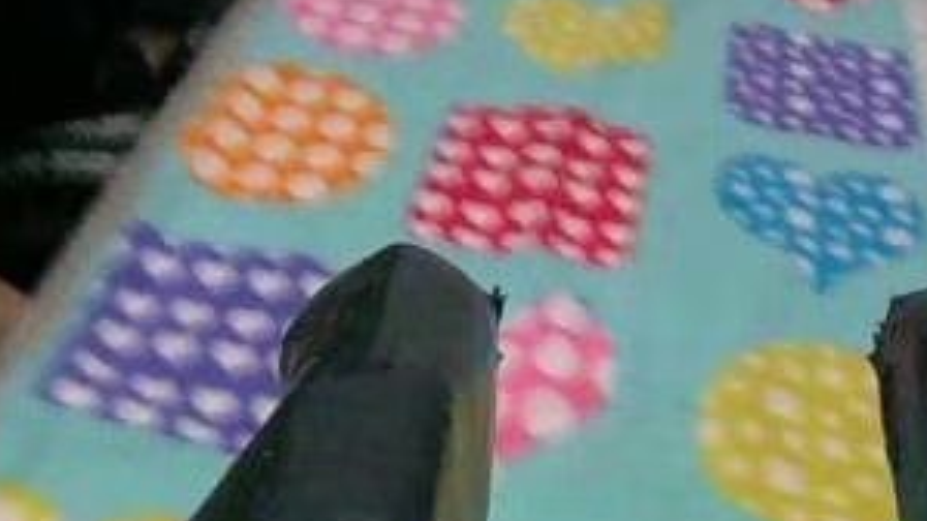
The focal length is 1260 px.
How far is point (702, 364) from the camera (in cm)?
64.7
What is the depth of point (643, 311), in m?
0.673
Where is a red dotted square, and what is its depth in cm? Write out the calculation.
Pixel: (528, 178)
Endpoints: (430, 168), (643, 194)
Size in pixels = √((643 − 430)² + (194 − 168)²) = 215 px
Real size ≈ 12.7 cm
Distance from the camera = focal length × real size / size in pixels = 1260 × 12.7 / 215 = 74.4 cm
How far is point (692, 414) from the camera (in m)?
0.620
